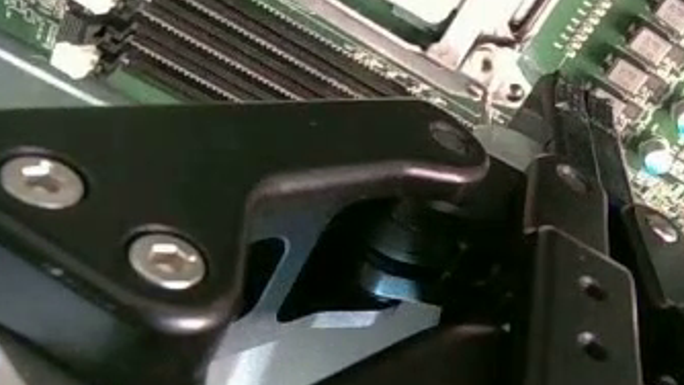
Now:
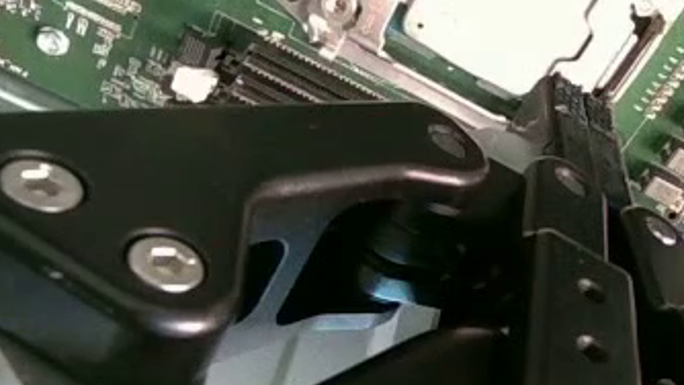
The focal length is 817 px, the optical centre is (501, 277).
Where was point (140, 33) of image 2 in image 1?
out of view
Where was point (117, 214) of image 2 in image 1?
on the gripper
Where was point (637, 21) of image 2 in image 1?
out of view
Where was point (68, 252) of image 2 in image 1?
on the gripper
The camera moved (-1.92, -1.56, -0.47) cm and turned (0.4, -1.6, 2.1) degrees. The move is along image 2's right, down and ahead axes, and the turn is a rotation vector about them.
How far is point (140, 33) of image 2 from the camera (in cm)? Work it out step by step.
Match in image 1: out of view, so can't triangulate
Depth by eye ≈ 22.2 cm
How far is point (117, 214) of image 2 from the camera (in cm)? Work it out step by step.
Match in image 1: it moves with the camera, so can't triangulate
Depth by eye ≈ 7.7 cm
